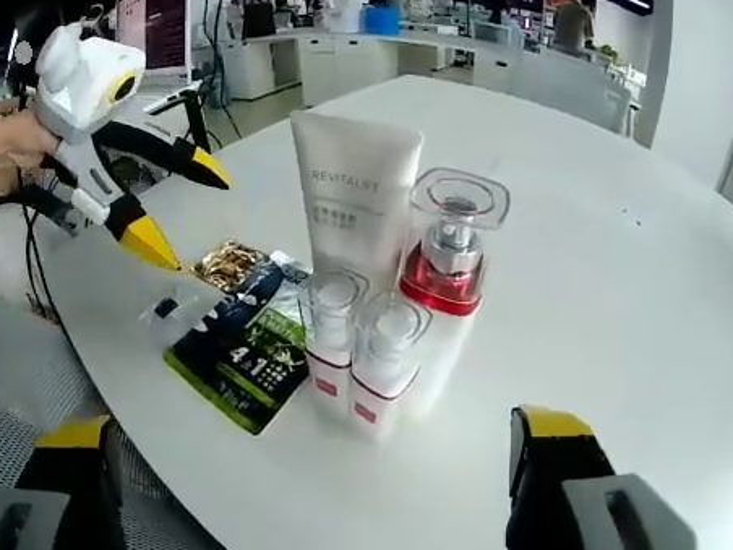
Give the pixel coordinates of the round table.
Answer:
[642, 284]

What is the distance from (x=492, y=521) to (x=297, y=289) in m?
0.252

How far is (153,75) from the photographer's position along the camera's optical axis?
48.4cm

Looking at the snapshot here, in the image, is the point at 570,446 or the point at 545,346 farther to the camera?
the point at 545,346

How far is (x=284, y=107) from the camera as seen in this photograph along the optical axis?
2918 millimetres

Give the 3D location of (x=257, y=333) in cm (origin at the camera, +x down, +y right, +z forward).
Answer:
(4.9, -9.0, 27.1)

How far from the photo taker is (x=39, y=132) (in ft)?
0.478

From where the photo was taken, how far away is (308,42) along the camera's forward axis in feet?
7.946

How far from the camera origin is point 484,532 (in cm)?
16.3

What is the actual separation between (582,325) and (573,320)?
1.2 centimetres

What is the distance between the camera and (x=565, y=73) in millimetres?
1172

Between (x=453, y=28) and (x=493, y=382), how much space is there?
5.005m

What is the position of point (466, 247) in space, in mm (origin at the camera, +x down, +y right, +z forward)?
(-11, 41, 134)

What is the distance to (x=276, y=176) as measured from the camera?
0.472 metres

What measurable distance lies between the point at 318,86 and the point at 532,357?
3.015 meters

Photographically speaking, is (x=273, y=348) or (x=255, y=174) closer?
(x=273, y=348)

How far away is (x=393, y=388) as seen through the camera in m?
0.152
